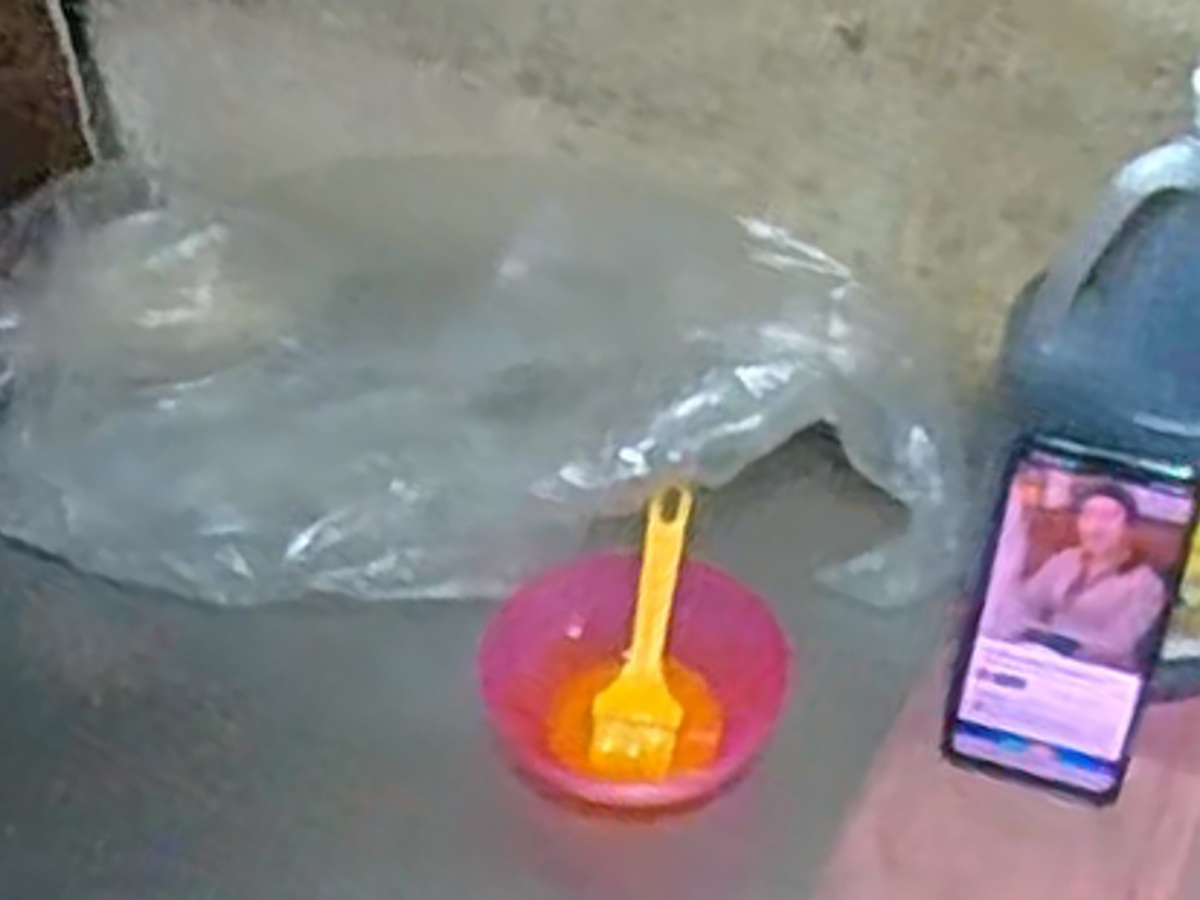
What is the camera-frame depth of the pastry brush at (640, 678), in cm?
86.5
